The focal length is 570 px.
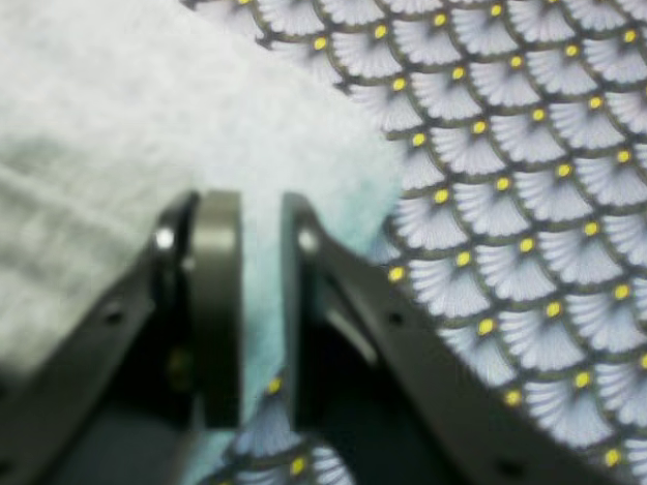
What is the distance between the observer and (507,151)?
0.248 metres

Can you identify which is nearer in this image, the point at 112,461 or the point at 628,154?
the point at 112,461

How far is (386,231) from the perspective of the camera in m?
0.223

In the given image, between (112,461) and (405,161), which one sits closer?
(112,461)

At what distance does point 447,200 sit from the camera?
0.765 feet

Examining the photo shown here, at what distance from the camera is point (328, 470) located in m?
0.187

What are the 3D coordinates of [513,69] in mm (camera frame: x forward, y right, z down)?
(262, 81, -74)

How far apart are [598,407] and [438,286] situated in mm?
71

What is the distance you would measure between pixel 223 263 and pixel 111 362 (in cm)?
2.5

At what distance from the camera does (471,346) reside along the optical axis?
21.4 cm

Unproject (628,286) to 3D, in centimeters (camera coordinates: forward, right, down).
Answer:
(23.4, 11.7, 1.8)

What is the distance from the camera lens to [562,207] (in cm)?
24.2

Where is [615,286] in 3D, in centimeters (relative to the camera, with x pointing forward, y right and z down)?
(23.3, 11.1, 1.8)

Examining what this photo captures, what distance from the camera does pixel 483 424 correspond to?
6.5cm

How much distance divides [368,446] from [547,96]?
0.716ft

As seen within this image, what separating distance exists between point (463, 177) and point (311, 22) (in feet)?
0.305

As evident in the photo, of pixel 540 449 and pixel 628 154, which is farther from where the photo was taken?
pixel 628 154

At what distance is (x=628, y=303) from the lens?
23.1 cm

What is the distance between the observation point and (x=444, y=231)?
0.748 feet

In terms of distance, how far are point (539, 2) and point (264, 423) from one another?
223mm

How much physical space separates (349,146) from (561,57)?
0.135 m
